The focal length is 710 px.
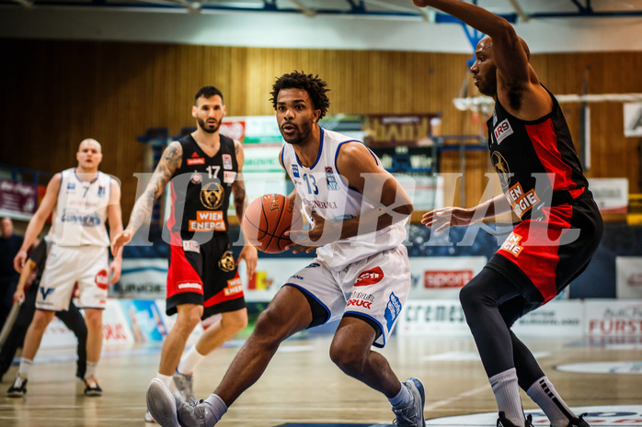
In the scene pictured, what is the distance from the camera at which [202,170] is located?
5.75m

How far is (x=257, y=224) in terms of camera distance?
13.5 ft

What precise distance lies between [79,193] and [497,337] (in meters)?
5.22

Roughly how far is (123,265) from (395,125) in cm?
920

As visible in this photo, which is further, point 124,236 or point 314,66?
point 314,66

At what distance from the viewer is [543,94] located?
354 cm

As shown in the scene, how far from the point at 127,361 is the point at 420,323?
802 cm

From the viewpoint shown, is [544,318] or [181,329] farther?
[544,318]

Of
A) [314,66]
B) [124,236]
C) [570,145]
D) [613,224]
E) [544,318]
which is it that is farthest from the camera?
[314,66]

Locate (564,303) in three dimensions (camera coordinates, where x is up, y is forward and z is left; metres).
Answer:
(-2.06, 16.17, -5.55)

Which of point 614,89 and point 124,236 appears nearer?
point 124,236

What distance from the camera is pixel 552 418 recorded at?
3719 millimetres

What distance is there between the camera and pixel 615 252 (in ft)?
60.9

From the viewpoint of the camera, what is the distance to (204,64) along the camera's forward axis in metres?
23.1

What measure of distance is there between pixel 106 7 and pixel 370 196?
716 inches

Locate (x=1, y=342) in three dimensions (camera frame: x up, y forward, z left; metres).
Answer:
(-1.87, 10.30, 4.64)

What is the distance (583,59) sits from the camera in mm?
21938

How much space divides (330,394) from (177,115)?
59.3 feet

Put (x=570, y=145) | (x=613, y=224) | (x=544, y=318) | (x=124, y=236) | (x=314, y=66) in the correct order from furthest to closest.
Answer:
(x=314, y=66), (x=613, y=224), (x=544, y=318), (x=124, y=236), (x=570, y=145)

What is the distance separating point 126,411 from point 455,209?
295 centimetres

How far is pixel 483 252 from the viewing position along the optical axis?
58.4ft

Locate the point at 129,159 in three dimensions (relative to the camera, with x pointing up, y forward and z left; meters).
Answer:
(1.76, 23.03, 6.23)

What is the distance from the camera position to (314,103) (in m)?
4.09
